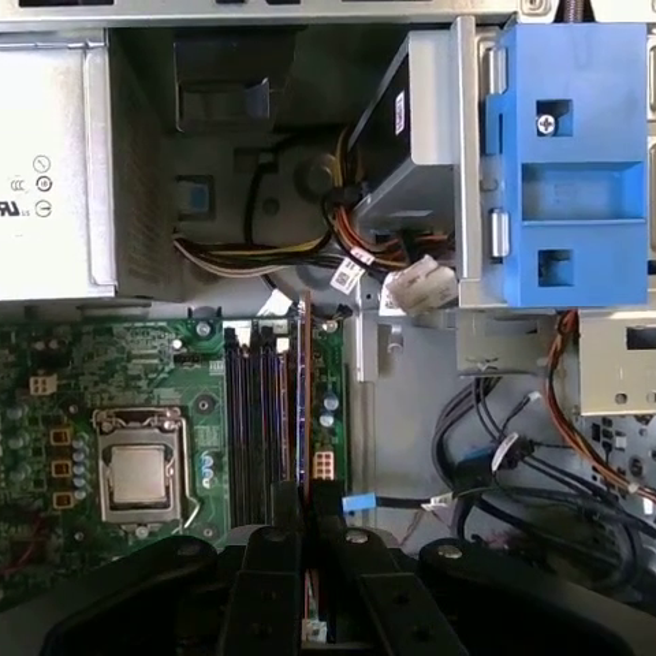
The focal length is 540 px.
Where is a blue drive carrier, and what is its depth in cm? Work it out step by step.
Pixel: (566, 126)
Endpoints: (494, 166), (647, 164)
Apparent size = sqrt((647 - 494)^2 + (166 - 164)^2) = 153 px
Real size ≈ 4.2 cm
Depth = focal length * real size / apparent size = 540 * 4.2 / 153 = 14.8 cm
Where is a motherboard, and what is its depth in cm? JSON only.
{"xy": [89, 440], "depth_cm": 31.0}
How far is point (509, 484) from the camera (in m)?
0.322
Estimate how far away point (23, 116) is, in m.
0.164
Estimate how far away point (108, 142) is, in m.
0.165
